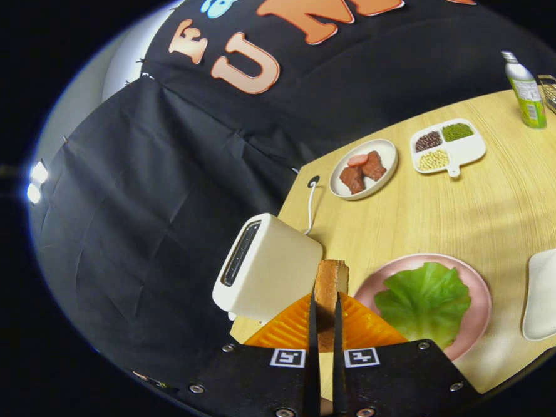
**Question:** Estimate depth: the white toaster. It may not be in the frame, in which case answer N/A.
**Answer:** 35.0 cm.

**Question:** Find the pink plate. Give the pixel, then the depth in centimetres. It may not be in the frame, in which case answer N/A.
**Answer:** <473, 290>, 14.0 cm

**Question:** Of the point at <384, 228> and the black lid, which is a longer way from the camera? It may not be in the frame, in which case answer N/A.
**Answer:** N/A

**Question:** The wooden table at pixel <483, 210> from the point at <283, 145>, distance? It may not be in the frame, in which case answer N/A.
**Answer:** 104.5 cm.

